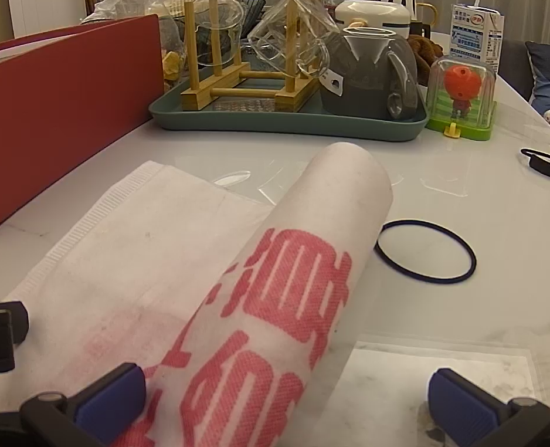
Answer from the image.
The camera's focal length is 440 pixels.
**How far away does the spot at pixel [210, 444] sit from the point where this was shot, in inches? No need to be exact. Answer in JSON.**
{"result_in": 4}

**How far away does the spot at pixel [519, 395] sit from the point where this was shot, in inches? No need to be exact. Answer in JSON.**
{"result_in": 6}

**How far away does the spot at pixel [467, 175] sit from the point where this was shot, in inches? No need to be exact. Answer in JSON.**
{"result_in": 12}

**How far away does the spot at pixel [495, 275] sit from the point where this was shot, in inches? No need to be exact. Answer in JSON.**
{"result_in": 8}

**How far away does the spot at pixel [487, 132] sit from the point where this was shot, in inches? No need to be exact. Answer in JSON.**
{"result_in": 15}

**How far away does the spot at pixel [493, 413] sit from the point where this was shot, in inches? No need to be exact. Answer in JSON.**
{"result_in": 4}

